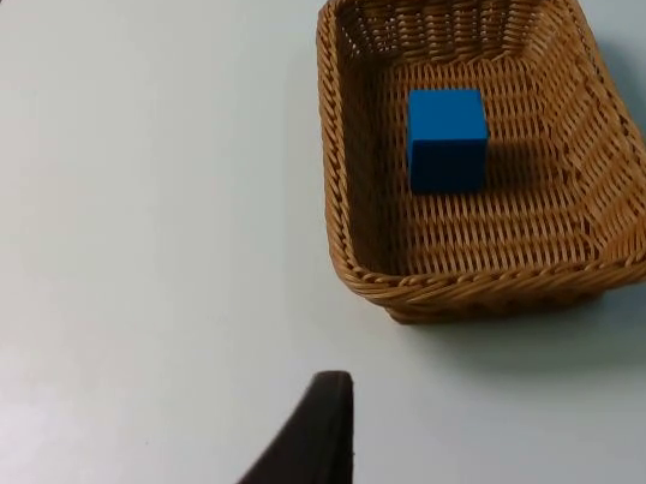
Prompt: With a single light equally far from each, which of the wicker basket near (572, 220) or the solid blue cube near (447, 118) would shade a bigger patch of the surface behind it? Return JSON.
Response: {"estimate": "the wicker basket"}

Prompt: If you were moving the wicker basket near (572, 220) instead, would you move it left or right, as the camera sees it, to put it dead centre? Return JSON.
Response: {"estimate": "left"}

